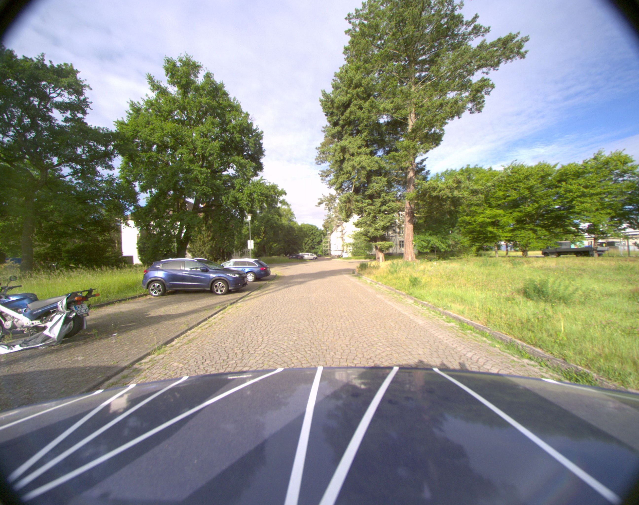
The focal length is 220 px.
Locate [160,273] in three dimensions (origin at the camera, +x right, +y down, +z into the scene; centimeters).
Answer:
(-663, 76, 931)

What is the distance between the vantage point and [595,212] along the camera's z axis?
22.2 meters

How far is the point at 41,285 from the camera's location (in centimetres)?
702

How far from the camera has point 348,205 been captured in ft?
70.3

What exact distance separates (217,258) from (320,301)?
47.2 metres

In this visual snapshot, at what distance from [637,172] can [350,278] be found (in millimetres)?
26839

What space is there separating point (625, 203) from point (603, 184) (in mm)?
2742

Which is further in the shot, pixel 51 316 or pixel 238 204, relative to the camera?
pixel 238 204

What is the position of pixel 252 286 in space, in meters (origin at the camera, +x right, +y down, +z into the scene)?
(-4.03, 1.83, 13.20)

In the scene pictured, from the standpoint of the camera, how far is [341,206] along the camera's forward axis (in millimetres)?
23471

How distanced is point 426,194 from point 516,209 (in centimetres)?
1551

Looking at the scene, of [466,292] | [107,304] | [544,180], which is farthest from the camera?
[544,180]

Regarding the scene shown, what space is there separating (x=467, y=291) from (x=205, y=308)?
8477 mm

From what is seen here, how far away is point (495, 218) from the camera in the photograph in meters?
24.7

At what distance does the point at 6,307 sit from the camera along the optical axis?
4231 mm

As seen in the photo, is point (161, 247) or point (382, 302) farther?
point (161, 247)

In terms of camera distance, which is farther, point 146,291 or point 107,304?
point 146,291

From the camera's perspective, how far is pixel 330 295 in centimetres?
909

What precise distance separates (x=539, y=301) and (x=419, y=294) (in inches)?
115

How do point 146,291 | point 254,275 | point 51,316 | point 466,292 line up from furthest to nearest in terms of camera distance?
point 254,275, point 146,291, point 466,292, point 51,316

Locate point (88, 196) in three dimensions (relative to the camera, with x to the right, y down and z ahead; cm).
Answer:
(-1842, -461, 1779)

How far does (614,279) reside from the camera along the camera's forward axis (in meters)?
9.23

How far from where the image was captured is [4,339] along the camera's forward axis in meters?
4.26
